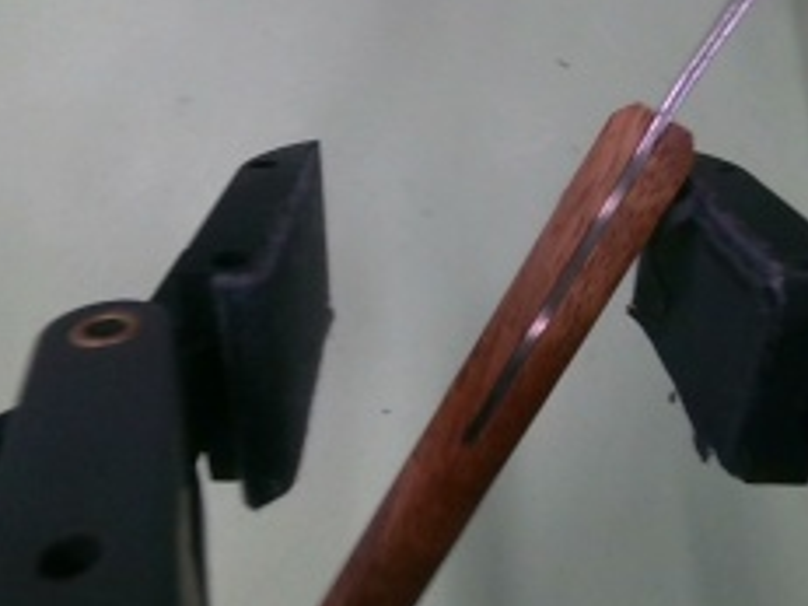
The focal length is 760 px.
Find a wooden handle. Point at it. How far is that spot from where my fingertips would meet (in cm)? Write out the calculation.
Where the fingertips would meet: pixel (467, 244), depth ≈ 10.8 cm
Wooden handle: pixel (456, 460), depth ≈ 9.2 cm
Forward = object depth − fingertip depth = 9.2 − 10.8 = -1.6 cm
Right of the fingertips ≈ -0.2 cm
Down from the fingertips ≈ 2.7 cm
Straight-line distance = √(forward² + right² + down²) = √((-1.6)² + (-0.2)² + 2.7²) = 3.1 cm
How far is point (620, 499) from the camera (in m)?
0.172
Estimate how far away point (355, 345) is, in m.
0.184
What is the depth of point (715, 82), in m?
0.205
